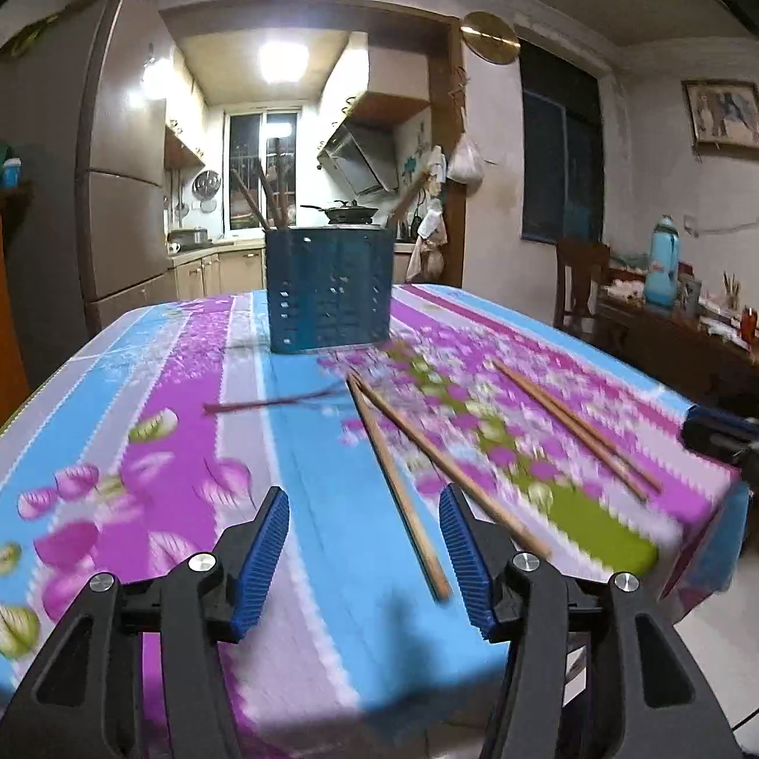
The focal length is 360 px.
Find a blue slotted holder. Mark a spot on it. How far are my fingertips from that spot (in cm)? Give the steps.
Where the fingertips would meet: at (361, 491), depth ≈ 13.1 cm
Blue slotted holder: at (329, 278), depth ≈ 36.9 cm
Forward = object depth - fingertip depth = 36.9 - 13.1 = 23.8 cm
Right of the fingertips ≈ -3.5 cm
Down from the fingertips ≈ -16.3 cm
Straight-line distance = sqrt(forward^2 + right^2 + down^2) = sqrt(23.8^2 + (-3.5)^2 + (-16.3)^2) = 29.1 cm
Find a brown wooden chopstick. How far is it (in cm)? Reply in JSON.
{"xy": [579, 428], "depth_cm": 26.2}
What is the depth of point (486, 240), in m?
1.560
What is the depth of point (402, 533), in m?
0.172
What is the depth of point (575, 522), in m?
0.171
